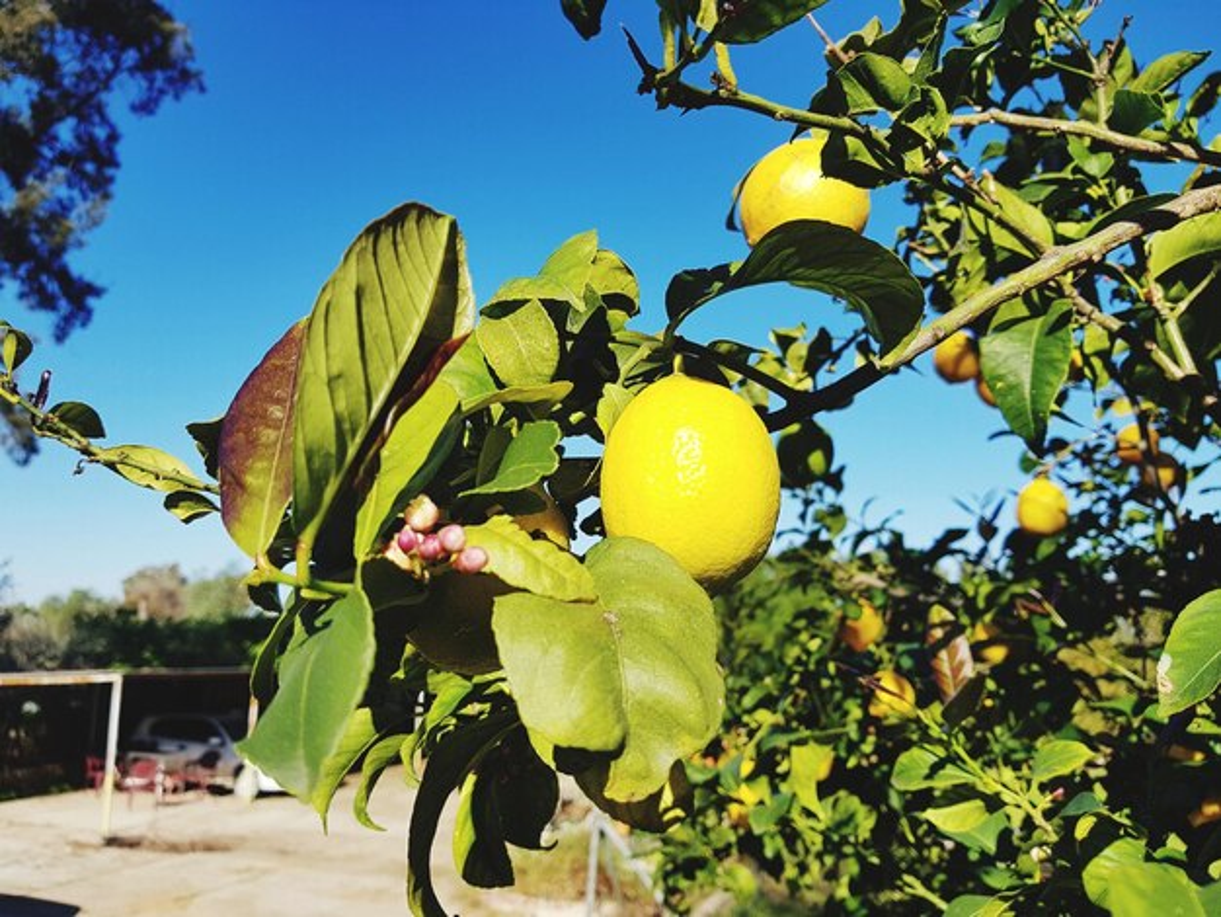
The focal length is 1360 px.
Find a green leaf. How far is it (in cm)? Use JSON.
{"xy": [371, 344], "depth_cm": 43.3}
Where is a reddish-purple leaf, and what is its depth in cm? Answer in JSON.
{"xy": [260, 447], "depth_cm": 48.6}
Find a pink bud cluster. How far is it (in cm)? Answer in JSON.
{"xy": [433, 541], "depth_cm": 44.7}
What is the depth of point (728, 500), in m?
0.541
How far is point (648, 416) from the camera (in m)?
0.540
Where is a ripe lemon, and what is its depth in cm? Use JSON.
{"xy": [693, 478], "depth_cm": 53.3}
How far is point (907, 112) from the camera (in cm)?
68.9
